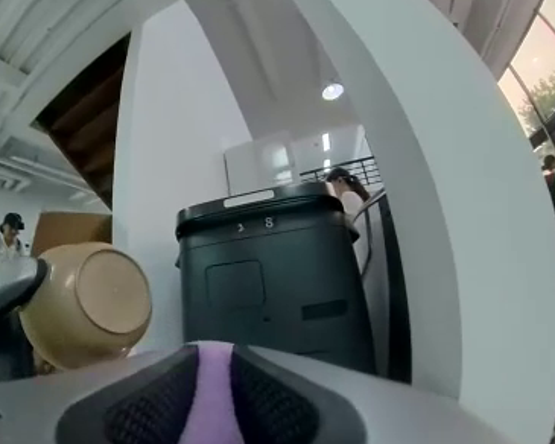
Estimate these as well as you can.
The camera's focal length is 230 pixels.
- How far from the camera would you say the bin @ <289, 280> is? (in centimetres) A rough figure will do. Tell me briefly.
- The bin @ <289, 280> sits 58 centimetres from the camera.
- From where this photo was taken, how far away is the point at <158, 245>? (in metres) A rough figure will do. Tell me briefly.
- The point at <158, 245> lies at roughly 0.79 metres from the camera.
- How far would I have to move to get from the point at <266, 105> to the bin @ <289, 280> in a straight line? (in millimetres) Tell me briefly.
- Going straight from the point at <266, 105> to the bin @ <289, 280> covers 5238 millimetres.
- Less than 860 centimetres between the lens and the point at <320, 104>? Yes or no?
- Yes.
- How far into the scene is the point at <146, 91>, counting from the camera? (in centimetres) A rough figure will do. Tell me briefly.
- Along the camera's viewing axis, the point at <146, 91> is 89 centimetres out.
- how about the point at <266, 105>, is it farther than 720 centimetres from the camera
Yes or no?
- No.
